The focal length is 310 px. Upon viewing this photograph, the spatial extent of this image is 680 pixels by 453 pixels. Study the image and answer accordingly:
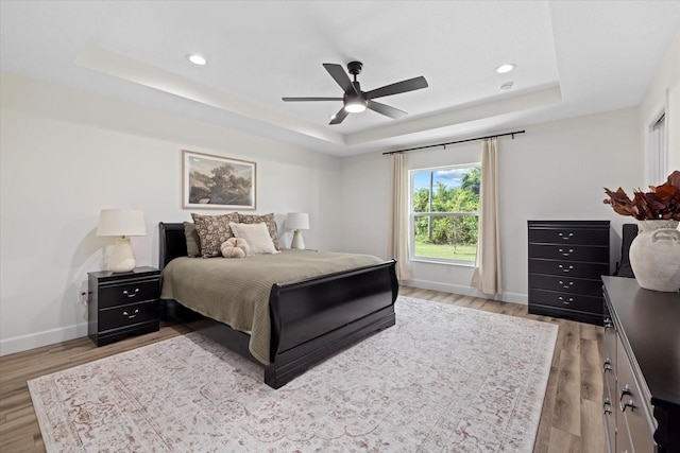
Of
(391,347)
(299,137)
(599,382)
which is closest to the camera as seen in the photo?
(599,382)

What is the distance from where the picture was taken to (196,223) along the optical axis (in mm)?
3725

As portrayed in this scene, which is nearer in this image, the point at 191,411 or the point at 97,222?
the point at 191,411

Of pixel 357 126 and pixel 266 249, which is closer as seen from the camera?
pixel 266 249

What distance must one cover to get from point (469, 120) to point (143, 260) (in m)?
4.40

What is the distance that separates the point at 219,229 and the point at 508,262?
3.93 metres

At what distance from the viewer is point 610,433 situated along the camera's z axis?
1342 millimetres

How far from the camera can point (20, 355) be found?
2711 mm

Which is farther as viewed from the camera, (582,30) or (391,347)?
(391,347)

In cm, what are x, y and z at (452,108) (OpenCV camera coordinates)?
(151, -159, 418)

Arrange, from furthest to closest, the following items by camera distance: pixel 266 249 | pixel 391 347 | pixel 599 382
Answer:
pixel 266 249 > pixel 391 347 > pixel 599 382

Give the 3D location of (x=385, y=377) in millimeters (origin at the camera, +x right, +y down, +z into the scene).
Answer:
(341, 1139, 2348)

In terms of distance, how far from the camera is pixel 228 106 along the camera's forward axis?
12.1 ft

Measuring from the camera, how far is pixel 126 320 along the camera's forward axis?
3.06m

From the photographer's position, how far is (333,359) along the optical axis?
8.68 ft

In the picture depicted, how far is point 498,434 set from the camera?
1.73m

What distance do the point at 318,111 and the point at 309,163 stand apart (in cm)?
146

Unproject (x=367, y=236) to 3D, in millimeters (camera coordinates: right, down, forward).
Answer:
(522, 184, 5992)

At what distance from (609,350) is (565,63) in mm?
2270

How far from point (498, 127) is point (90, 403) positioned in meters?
5.12

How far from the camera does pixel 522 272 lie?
430 cm

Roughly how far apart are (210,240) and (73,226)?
1.28 meters

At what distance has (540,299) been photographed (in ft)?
12.5
